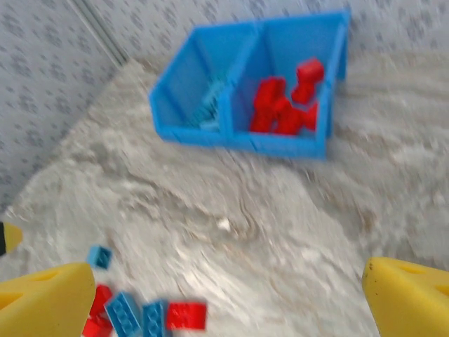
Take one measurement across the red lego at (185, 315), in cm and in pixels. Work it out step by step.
Physical size ≈ 5.1 cm
Edges: (166, 315), (205, 315)
Size in the image = 205 − 166 = 39 px
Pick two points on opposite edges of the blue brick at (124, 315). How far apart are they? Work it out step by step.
Physical size ≈ 3.9 cm
Edges: (112, 322), (138, 309)
Size in the image = √((138 − 112)² + (322 − 309)²) = 29 px
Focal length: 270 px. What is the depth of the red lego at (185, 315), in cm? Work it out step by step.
Depth = focal length × physical size ÷ size in the image = 270 × 5.1 ÷ 39 = 35.3 cm
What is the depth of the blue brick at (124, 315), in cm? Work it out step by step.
Depth = focal length × physical size ÷ size in the image = 270 × 3.9 ÷ 29 = 36.3 cm
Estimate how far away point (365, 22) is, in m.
0.50
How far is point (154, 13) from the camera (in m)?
0.68
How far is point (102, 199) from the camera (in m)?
0.54
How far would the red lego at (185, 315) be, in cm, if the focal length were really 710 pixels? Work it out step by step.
Depth = focal length × physical size ÷ size in the image = 710 × 5.1 ÷ 39 = 92.8 cm
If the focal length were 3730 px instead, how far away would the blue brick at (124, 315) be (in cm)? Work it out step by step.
Depth = focal length × physical size ÷ size in the image = 3730 × 3.9 ÷ 29 = 501.6 cm
